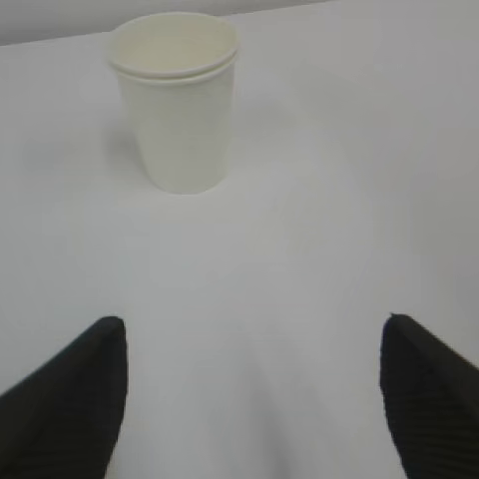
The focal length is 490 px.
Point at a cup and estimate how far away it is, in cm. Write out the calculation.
Position in the image: (181, 109)
Opposite edges: (122, 97), (230, 107)
Size in the image = √((230 - 122)² + (107 - 97)²) = 108 px
True size ≈ 6.1 cm
Depth = focal length · true size / size in the image = 490 · 6.1 / 108 = 27.7 cm
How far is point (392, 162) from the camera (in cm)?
33.6
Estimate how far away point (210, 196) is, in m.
0.311
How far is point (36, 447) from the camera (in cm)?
7.2
